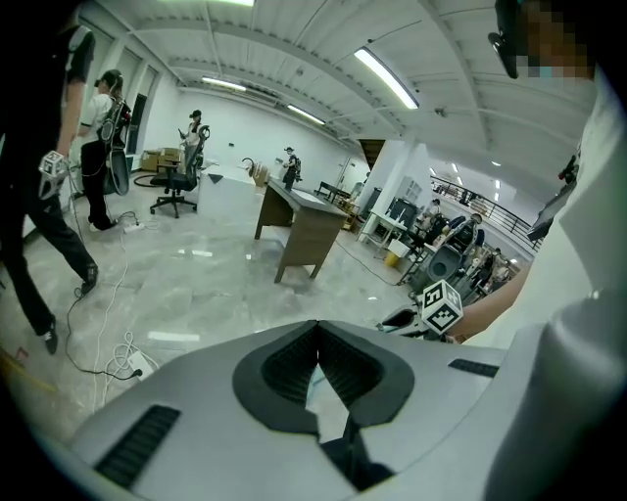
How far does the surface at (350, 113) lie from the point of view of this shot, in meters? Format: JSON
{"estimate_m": 2.89}
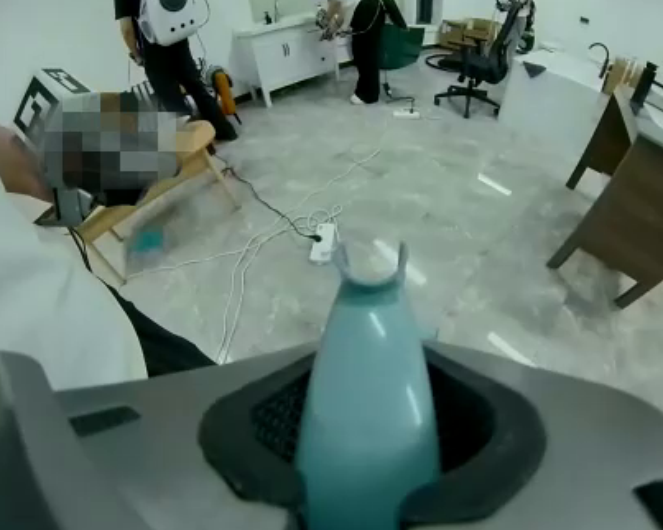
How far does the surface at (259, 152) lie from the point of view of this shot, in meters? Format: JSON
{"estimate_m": 1.79}
